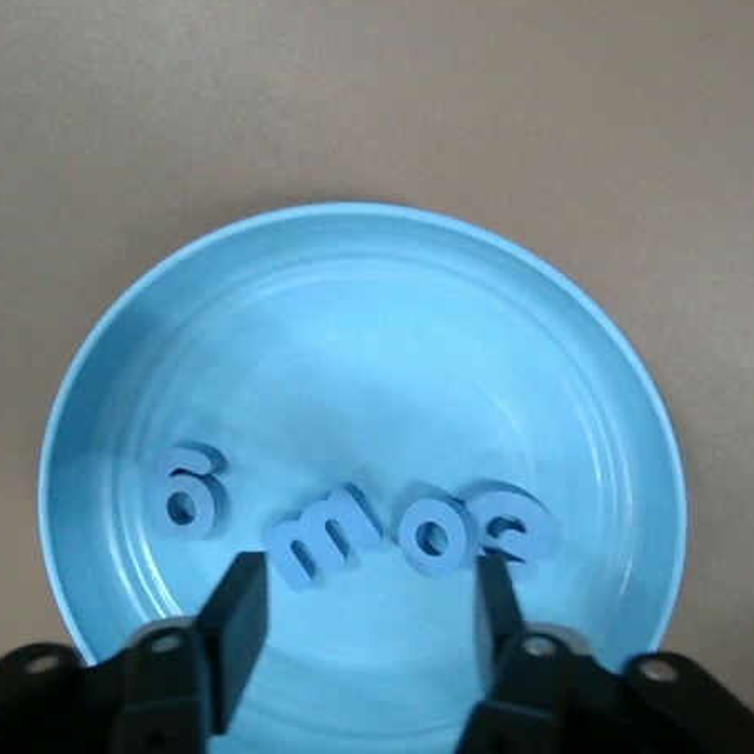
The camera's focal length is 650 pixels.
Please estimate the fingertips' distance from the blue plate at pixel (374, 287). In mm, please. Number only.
90
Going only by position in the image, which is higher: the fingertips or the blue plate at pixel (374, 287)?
the blue plate at pixel (374, 287)
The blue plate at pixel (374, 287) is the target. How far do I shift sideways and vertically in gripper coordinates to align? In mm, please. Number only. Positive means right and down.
-1, -81
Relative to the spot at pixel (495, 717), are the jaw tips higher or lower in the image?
higher
